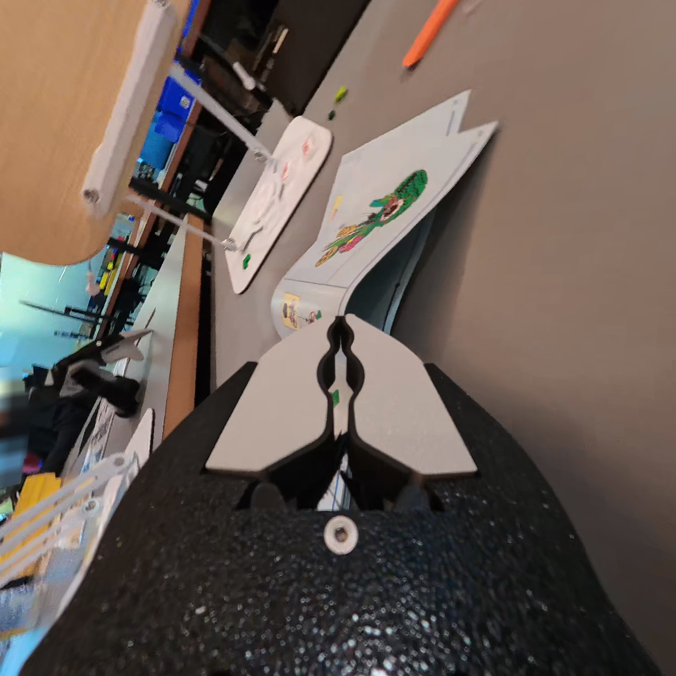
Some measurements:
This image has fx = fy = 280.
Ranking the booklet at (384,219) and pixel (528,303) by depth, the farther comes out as the booklet at (384,219).
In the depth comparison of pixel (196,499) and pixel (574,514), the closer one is pixel (196,499).
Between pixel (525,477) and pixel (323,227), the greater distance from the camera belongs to pixel (323,227).
